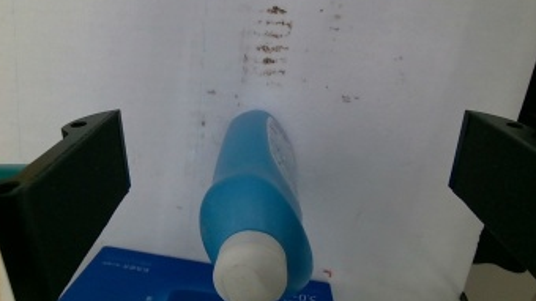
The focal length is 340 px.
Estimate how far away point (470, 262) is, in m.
0.356
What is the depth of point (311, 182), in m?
0.342
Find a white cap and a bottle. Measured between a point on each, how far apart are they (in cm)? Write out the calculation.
White cap: pixel (249, 276), depth ~ 14.1 cm
Bottle: pixel (253, 230), depth ~ 16.0 cm
Gap in the image plane ~ 1.3 cm
Depth gap = 16.0 - 14.1 = 1.9 cm
Total distance = sqrt(gap in the image plane**2 + depth gap**2) = sqrt(1.3**2 + 1.9**2) = 2.3 cm
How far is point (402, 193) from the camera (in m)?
0.341
